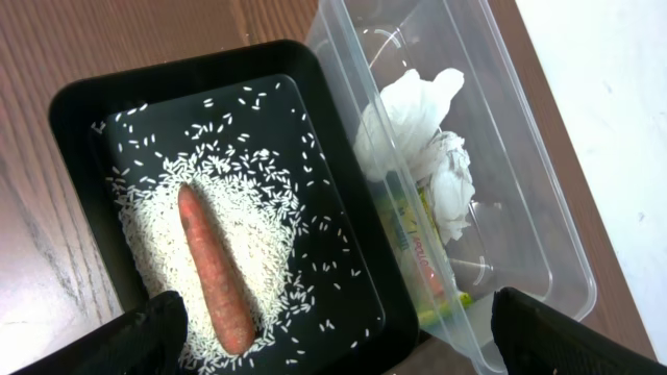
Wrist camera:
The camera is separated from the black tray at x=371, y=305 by 11.9 inches.
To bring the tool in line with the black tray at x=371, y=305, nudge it right.
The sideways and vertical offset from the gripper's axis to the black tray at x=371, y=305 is 1.3 inches right and 6.1 inches down.
